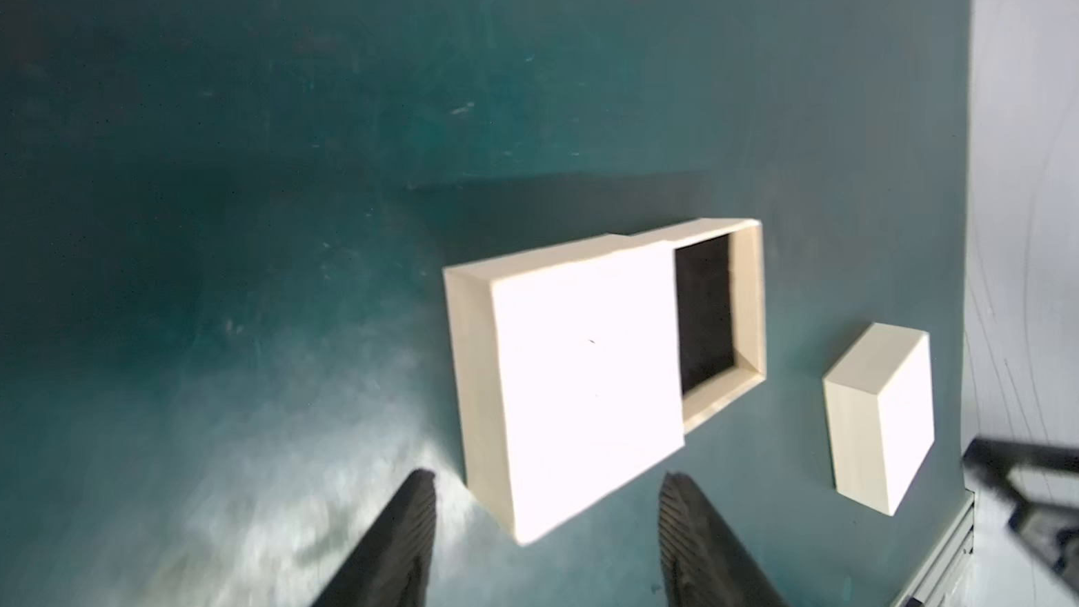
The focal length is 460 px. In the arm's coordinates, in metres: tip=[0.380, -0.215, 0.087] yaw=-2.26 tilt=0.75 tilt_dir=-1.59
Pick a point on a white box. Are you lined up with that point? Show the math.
White box: at (876, 383)
Going straight down, the gripper lands at: (417, 392)
Error right in the image ≈ 0.302 m
Error up in the image ≈ -0.048 m
Image right, in the arm's axes = (cos(yaw), sin(yaw)) = (cos(-2.26), sin(-2.26)) = (-0.636, -0.772)
Image up, in the arm's axes = (-sin(yaw), cos(yaw)) = (0.772, -0.636)
Move = error right · image right + error up · image up = 0.302 · (-0.636, -0.772) + (-0.048) · (0.772, -0.636) = (-0.229, -0.203) m
New position = tip + move = (0.380, -0.215) + (-0.229, -0.203) = (0.151, -0.418) m
Length of the move = √((-0.229)² + (-0.203)²) = 0.306 m
Lined up (within 0.02 m)? 0.306 ≥ 0.02, so no
